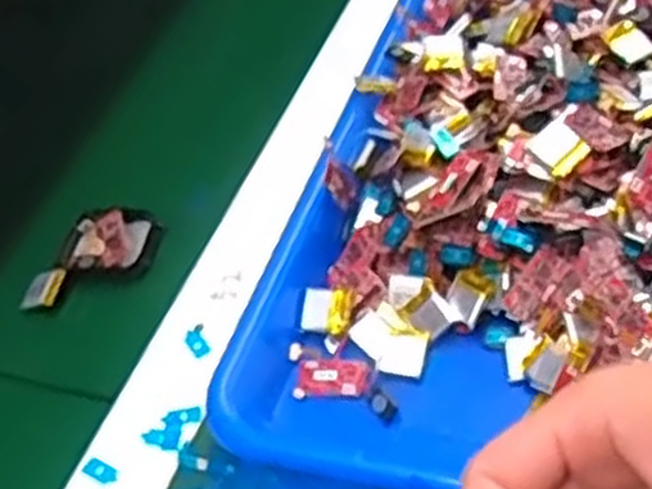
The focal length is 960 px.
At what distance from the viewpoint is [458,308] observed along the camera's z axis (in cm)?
40.7

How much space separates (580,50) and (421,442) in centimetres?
20.6

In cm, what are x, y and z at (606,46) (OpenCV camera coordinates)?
(13.3, -9.5, 45.1)

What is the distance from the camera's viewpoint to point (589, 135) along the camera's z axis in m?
0.39

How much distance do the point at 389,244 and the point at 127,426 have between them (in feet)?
0.44

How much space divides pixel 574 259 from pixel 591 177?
35 millimetres

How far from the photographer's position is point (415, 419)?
1.287 feet

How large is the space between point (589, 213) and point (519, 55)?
11.0cm

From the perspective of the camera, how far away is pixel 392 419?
1.291 feet

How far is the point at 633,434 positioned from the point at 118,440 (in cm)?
24.9

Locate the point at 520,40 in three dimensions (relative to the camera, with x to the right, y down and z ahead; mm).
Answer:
(97, -101, 479)

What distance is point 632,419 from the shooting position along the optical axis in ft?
0.79

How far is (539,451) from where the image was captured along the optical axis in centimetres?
25.5

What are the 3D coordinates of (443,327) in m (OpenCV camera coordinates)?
(0.050, 0.035, 0.408)

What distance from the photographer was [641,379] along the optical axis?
24.2cm

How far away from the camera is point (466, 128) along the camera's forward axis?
0.44 m

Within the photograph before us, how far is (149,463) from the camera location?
415 millimetres
